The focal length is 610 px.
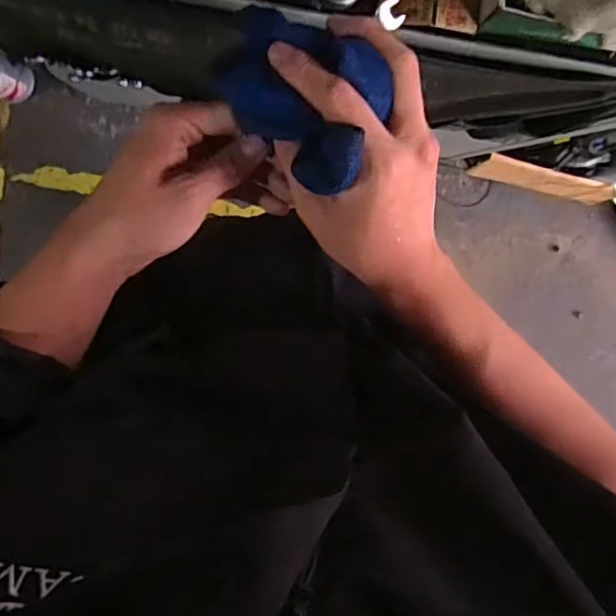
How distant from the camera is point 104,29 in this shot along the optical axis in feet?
1.536

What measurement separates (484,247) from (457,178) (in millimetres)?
180

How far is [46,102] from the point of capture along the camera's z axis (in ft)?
4.321

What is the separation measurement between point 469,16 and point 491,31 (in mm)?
19

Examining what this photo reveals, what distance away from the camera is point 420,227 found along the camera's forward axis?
13.78 inches

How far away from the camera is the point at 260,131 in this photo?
0.343m

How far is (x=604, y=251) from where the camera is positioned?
147.5 cm

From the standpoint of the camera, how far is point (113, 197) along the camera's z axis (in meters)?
0.341

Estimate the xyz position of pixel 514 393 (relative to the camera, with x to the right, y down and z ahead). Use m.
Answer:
(0.130, 0.052, 0.369)

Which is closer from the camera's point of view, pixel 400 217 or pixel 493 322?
pixel 400 217

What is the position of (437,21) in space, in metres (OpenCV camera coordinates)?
(0.092, -0.199, 0.417)

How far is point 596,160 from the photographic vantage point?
1222mm

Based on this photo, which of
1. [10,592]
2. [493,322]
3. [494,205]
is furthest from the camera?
[494,205]

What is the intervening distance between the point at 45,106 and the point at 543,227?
45.75 inches

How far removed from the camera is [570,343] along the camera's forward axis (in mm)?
1517

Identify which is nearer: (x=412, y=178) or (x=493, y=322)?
(x=412, y=178)

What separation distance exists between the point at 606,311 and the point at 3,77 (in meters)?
1.447

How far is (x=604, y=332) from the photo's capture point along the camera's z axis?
4.979ft

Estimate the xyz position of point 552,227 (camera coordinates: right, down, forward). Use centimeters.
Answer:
(60.6, -20.0, 145.8)

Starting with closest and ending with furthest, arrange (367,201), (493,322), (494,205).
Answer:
(367,201), (493,322), (494,205)

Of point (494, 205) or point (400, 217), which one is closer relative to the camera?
point (400, 217)

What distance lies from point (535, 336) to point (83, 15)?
1317 millimetres
